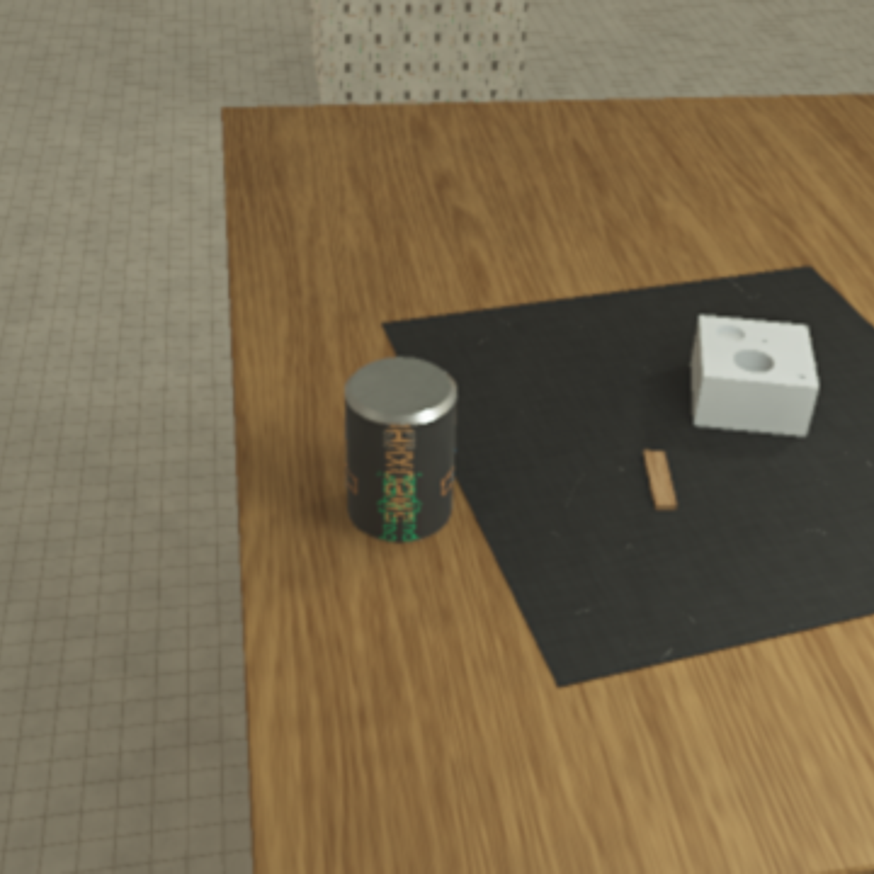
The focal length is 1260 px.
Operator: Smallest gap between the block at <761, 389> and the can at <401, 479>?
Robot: 8.5 inches
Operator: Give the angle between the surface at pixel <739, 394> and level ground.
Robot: 90 deg
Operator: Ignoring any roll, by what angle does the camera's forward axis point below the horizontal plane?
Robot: 38 deg
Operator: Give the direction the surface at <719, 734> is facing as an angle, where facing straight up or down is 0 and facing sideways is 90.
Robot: 0 deg
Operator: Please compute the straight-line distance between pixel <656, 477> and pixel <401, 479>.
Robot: 8.2 inches
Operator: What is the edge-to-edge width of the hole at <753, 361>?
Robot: 1.3 inches
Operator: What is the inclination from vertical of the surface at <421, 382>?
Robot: 90 deg
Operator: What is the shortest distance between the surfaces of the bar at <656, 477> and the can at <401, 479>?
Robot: 5.8 inches
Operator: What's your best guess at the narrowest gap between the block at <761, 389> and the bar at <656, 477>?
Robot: 2.0 inches
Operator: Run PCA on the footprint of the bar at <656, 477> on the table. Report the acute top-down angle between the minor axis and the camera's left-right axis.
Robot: 1 deg
